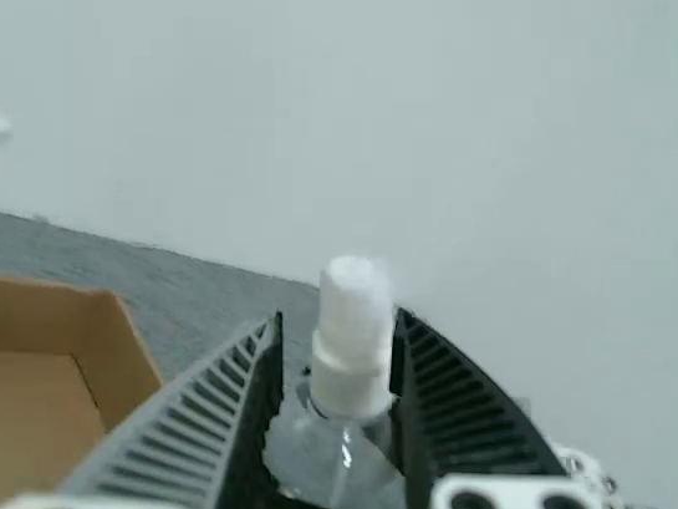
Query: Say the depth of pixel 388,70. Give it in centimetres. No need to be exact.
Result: 50 centimetres.
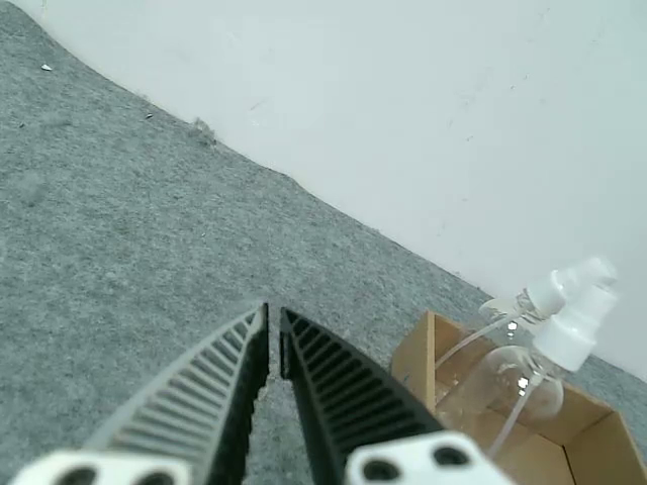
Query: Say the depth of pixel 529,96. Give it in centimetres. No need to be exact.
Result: 37 centimetres.
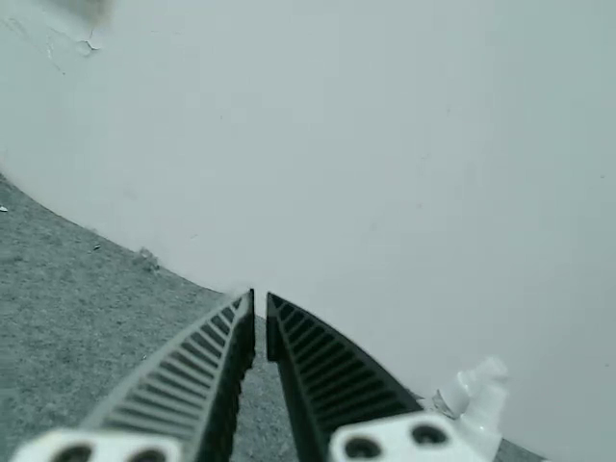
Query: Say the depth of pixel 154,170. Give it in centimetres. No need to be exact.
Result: 43 centimetres.
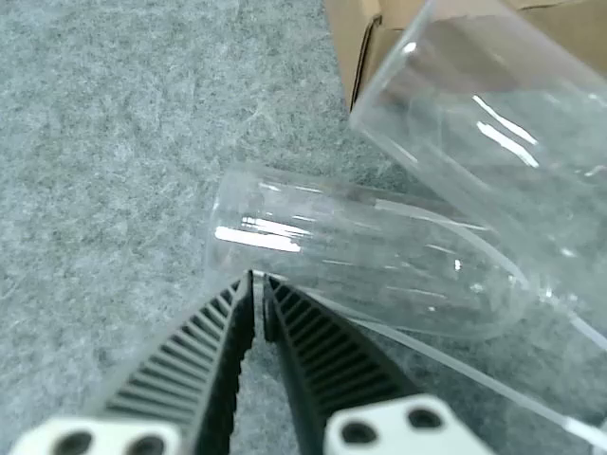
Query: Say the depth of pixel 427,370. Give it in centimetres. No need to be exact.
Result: 15 centimetres.
